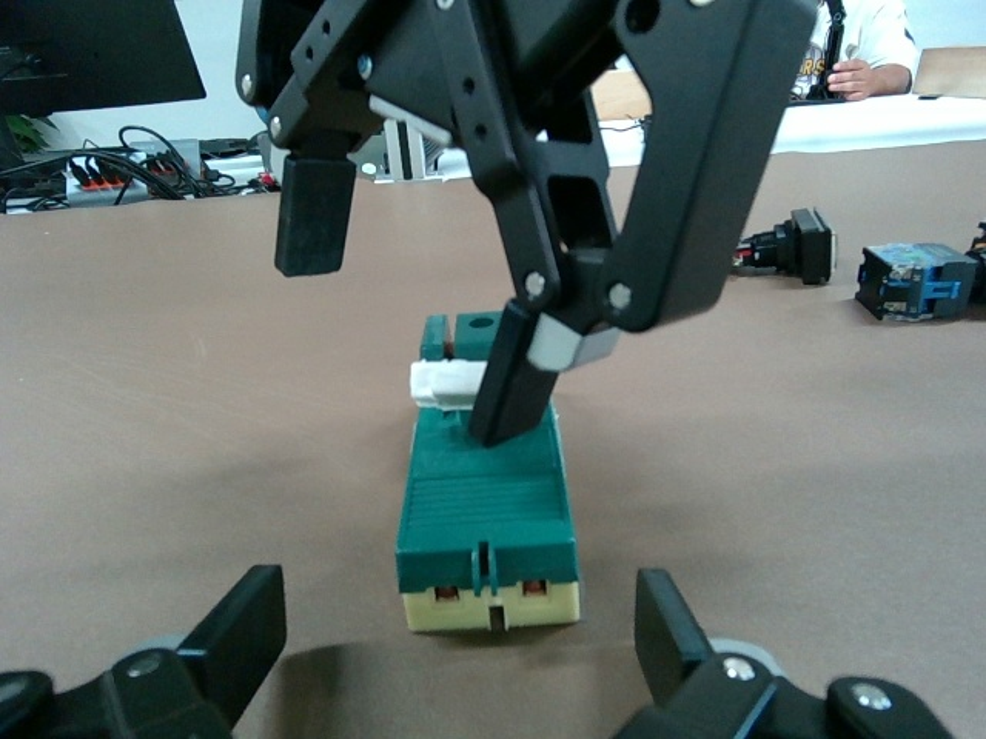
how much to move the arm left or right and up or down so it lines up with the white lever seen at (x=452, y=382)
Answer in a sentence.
Slide 0.2 cm to the left and 6.0 cm up.
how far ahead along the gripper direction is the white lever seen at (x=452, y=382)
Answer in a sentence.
That'd be 0.6 cm.
